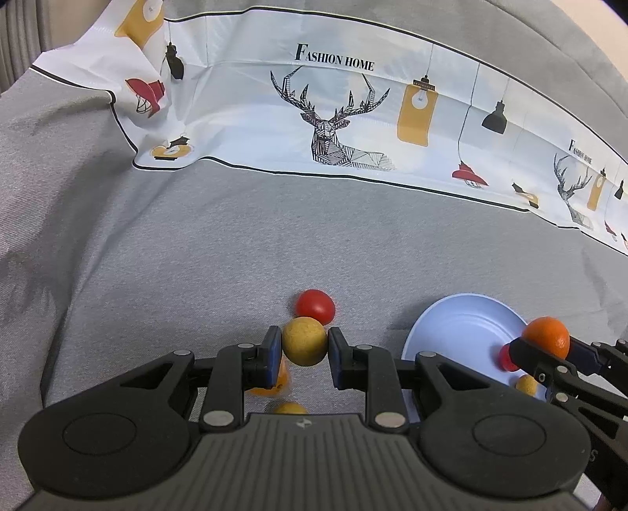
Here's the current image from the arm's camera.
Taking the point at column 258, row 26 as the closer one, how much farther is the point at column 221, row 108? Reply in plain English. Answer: Looks like 88 millimeters.
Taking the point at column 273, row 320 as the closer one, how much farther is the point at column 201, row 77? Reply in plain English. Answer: Looks like 121 millimeters.
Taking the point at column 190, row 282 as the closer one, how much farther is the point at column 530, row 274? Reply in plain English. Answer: Looks like 82 millimeters.
